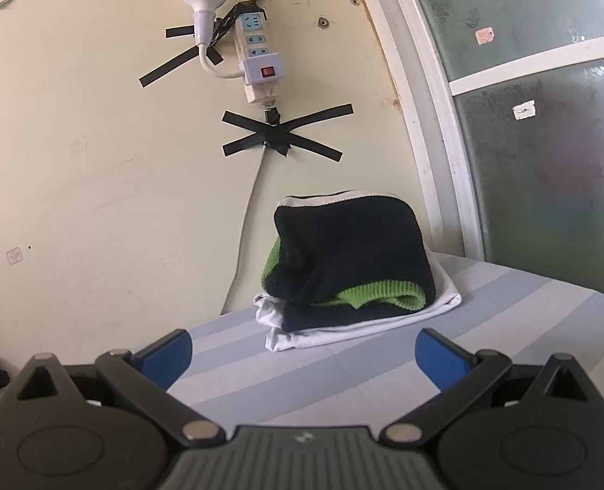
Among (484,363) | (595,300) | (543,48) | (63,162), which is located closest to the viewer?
(484,363)

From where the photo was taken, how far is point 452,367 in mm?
98

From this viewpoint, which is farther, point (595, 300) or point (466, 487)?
point (595, 300)

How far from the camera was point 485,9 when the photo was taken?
0.35 m

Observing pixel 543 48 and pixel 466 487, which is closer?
pixel 466 487

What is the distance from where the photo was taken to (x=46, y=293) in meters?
0.41

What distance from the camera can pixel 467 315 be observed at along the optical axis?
29.5cm

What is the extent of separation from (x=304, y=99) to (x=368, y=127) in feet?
0.35

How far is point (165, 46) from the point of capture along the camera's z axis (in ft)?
1.46

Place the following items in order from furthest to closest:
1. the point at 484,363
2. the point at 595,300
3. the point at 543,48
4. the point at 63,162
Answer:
the point at 63,162
the point at 543,48
the point at 595,300
the point at 484,363

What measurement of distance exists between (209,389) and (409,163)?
43.1cm

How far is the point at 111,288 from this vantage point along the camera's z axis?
42.7 centimetres

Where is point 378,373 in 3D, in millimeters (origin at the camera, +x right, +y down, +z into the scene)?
(62, 106, 263)

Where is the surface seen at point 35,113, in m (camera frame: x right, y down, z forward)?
(-0.433, -0.220, 0.403)

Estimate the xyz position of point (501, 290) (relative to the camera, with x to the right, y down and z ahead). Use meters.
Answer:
(0.209, 0.046, 0.315)

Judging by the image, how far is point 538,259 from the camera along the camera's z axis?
43.1 cm

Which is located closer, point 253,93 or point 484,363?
point 484,363

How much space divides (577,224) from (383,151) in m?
0.31

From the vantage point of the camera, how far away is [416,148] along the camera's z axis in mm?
521

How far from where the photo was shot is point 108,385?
74 millimetres

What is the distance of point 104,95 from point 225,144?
0.22 m

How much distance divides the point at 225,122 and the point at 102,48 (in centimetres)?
26.1

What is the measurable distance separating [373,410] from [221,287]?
0.940 feet
